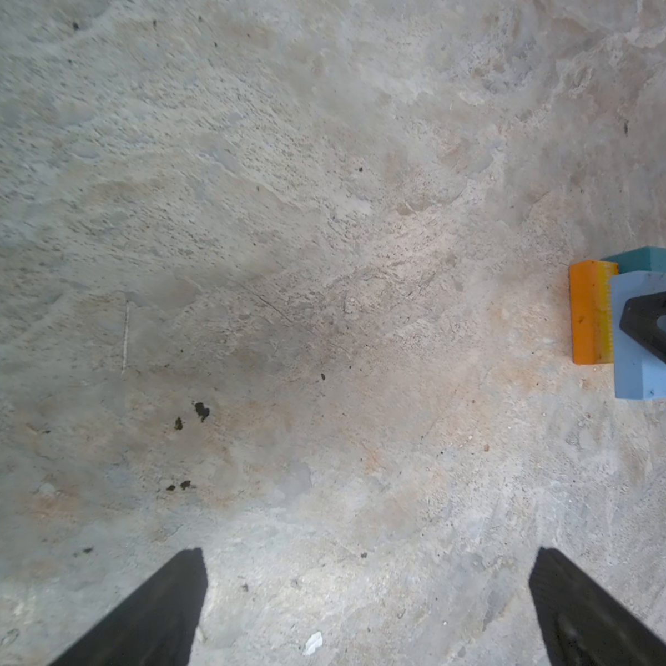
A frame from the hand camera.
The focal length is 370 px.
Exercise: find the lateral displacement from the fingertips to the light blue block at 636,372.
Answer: right 13.5cm
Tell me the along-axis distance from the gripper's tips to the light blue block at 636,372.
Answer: 9.9cm
